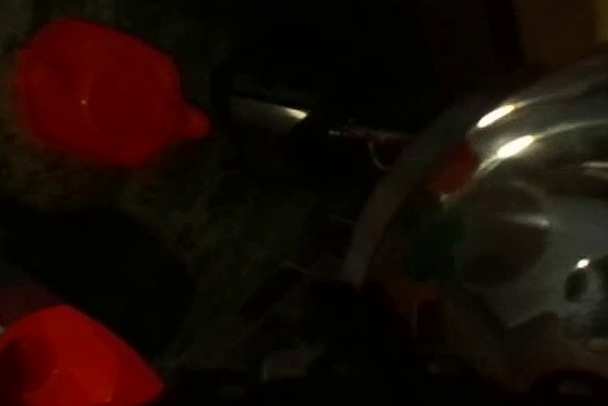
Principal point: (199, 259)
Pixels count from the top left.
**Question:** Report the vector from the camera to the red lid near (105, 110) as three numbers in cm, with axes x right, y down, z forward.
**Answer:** (-9.9, -15.5, 83.3)

